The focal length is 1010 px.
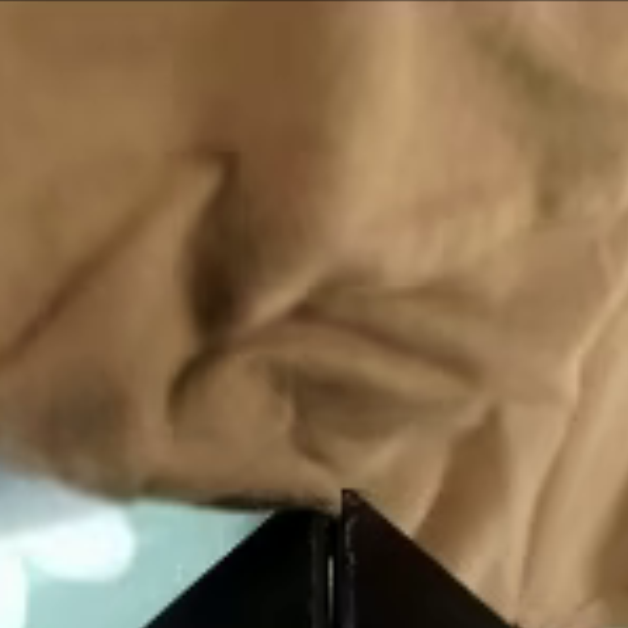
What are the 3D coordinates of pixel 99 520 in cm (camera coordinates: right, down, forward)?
(-3.3, 3.1, 15.3)

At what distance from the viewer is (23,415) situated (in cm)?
13.5

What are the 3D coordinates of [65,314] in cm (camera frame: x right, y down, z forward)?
(-3.2, 0.0, 13.2)

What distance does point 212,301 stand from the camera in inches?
5.66

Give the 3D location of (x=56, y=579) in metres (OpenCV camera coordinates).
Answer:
(-0.039, 0.041, 0.155)

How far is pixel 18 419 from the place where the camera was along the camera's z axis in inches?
5.31

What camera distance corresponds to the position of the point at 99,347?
0.444 ft

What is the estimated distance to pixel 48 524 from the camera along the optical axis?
14.8 centimetres

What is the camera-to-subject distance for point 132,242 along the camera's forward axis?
0.131 metres

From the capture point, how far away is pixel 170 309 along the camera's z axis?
5.48 inches

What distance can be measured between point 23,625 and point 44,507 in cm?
2.3

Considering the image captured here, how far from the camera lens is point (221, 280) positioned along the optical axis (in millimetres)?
143

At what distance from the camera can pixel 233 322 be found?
0.483ft
